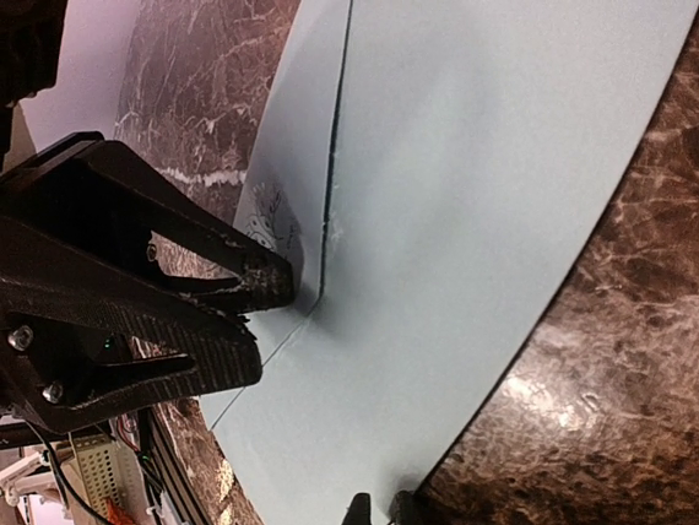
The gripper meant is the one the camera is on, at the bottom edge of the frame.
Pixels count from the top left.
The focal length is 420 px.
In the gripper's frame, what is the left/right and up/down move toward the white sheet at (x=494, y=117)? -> right 0.8 inches, up 3.4 inches
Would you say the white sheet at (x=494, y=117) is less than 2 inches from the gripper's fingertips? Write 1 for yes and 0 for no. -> 0
